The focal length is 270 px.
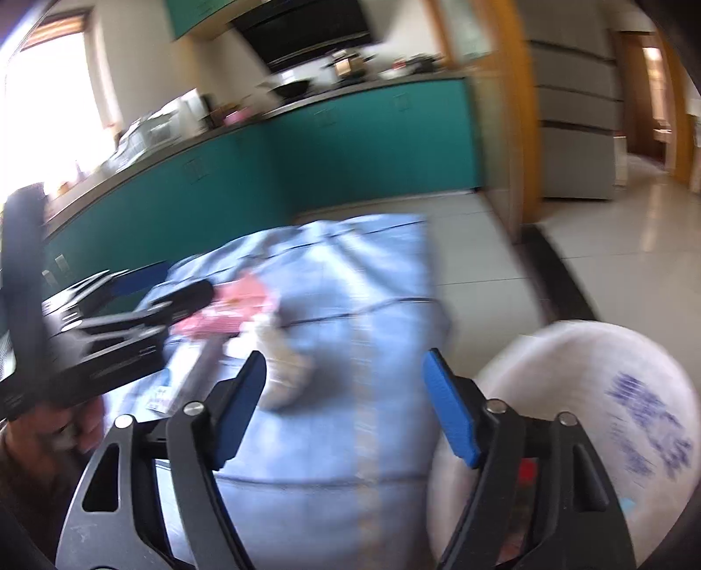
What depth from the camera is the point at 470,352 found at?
743 millimetres

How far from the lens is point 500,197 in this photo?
1123mm

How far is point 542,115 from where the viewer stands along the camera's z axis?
0.962 m

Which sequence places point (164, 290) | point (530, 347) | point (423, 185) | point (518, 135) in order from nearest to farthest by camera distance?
point (530, 347) → point (164, 290) → point (518, 135) → point (423, 185)

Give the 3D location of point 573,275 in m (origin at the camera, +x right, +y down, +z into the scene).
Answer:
(0.918, -0.040, 0.815)

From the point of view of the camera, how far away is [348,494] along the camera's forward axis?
139 mm

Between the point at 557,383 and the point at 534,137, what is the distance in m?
1.175

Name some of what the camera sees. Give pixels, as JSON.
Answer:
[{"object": "lined bin", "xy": [583, 395]}]

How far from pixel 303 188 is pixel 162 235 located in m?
1.096

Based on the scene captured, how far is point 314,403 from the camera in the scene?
203mm

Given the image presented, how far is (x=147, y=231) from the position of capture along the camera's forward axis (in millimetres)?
755

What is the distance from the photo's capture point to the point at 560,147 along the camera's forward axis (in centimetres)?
103.3

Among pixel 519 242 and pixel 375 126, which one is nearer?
pixel 519 242

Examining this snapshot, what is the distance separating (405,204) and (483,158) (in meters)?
0.584

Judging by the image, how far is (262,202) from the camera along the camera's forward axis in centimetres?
149.3

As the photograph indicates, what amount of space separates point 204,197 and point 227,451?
123.1 cm

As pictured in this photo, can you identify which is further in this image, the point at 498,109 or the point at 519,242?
the point at 519,242

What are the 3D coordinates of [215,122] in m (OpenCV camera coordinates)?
(-0.750, -0.922, 1.197)
